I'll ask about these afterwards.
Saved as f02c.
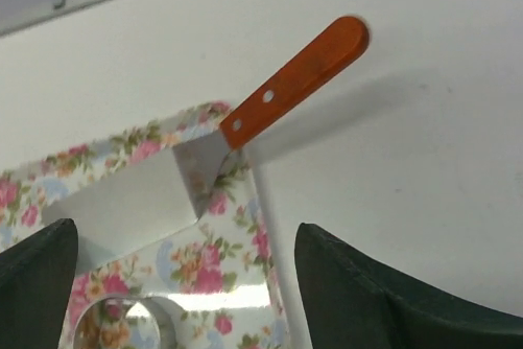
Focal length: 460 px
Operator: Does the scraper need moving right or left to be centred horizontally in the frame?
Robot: Right
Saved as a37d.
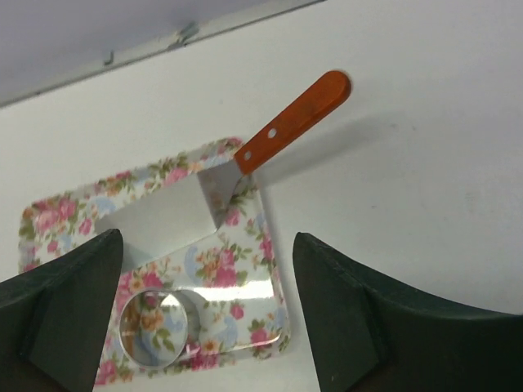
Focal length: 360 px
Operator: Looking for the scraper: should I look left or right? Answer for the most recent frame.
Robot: Left
